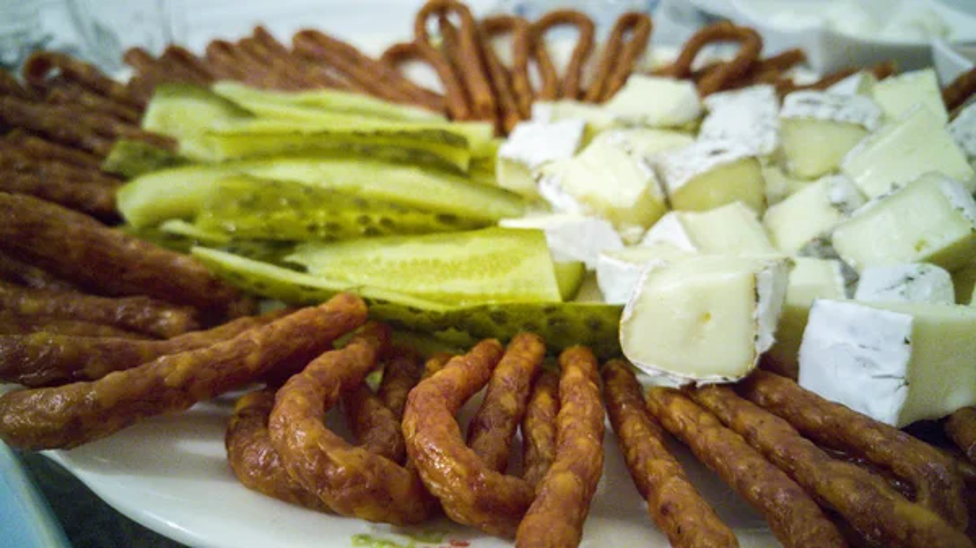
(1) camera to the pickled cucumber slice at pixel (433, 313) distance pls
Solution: By my estimate, the pickled cucumber slice at pixel (433, 313) is 19.1 cm from the camera.
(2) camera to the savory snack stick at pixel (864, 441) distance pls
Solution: By my estimate, the savory snack stick at pixel (864, 441) is 15.2 cm from the camera.
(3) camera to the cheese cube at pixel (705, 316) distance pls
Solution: By my estimate, the cheese cube at pixel (705, 316) is 16.5 cm from the camera.
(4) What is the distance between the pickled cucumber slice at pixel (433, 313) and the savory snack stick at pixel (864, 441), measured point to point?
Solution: distance from the pickled cucumber slice at pixel (433, 313) to the savory snack stick at pixel (864, 441) is roughly 8.5 cm
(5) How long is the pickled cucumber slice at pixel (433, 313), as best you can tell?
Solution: End to end, the pickled cucumber slice at pixel (433, 313) spans about 8.9 cm.
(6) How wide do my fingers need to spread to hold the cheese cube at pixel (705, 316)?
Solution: The cheese cube at pixel (705, 316) has a width of 2.3 cm.
